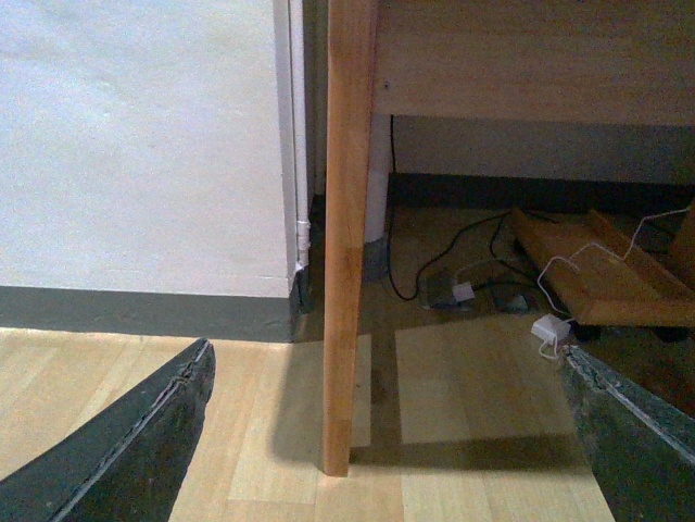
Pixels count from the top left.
(1) How far into the scene is the point at (198, 24), counting from the camera? I need it in metres. Leave out the unit.
Solution: 0.595
(2) Who is nearer to the camera, the point at (223, 107) or the point at (516, 221)?
Solution: point at (223, 107)
(3) What's the camera depth reading for the point at (277, 345)? I need it in metres. Leave out the unit.
Solution: 0.908
